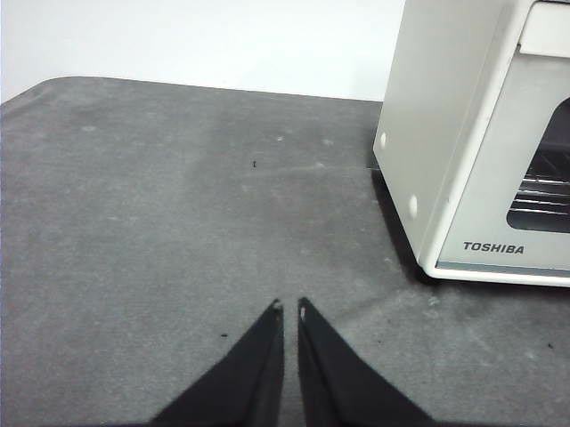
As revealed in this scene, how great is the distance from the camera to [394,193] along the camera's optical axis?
13.97 inches

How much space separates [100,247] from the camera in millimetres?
319

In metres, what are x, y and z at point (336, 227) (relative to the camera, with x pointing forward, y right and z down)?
(0.370, 0.041, 0.012)

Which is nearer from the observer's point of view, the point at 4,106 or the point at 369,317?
the point at 369,317

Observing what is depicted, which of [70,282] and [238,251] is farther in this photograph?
[238,251]

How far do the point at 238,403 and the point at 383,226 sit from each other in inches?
12.62

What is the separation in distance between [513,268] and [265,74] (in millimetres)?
514

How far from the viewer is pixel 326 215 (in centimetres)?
38.5

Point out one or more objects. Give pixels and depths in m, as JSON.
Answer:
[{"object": "grey table", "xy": [160, 205], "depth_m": 0.376}]

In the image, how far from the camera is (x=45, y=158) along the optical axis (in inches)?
17.05

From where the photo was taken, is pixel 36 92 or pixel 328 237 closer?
pixel 328 237

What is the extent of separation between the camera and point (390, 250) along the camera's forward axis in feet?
1.137

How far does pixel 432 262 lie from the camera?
280mm

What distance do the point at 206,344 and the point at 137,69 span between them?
56.1cm

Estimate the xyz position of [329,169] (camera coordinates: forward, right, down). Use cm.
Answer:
(46.9, 4.3, -5.2)

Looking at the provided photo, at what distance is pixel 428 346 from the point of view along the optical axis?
0.865ft

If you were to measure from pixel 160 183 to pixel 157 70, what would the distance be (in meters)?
0.343

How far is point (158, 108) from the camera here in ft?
1.930
